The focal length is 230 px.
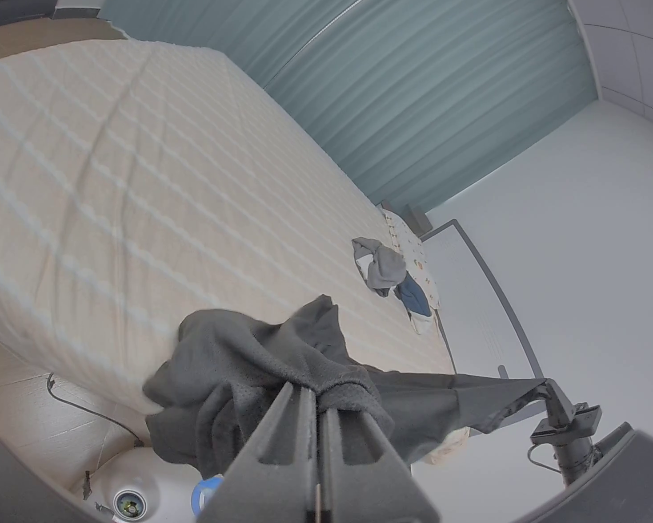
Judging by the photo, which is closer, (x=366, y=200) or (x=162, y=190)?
(x=162, y=190)

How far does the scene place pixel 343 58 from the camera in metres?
1.197

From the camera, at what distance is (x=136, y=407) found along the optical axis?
0.584ft

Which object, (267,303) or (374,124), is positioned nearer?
(267,303)

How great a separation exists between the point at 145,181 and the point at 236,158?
287 mm

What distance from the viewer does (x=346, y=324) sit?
57.6 cm

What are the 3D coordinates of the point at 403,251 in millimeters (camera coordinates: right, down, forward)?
(466, -61, 1362)

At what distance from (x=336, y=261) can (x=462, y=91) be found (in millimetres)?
1676

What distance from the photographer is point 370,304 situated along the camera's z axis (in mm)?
749

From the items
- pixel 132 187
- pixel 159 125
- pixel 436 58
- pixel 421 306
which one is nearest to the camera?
pixel 132 187

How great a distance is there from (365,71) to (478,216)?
1353 millimetres

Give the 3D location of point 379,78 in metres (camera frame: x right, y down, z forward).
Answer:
(0.375, -1.233, 1.285)

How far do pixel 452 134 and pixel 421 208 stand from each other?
0.722 metres

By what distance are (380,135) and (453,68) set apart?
741 millimetres

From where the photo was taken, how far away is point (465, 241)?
5.117 feet

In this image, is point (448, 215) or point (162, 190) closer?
point (162, 190)

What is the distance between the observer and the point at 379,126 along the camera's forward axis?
1528 millimetres

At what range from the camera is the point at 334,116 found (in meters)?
1.479

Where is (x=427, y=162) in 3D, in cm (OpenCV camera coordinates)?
(83.8, -81.1, 172.6)

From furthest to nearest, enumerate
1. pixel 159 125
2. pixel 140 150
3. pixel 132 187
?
1. pixel 159 125
2. pixel 140 150
3. pixel 132 187

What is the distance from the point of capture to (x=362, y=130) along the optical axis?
1553 millimetres

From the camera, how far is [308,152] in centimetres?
108.3

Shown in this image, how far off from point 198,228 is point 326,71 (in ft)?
4.990
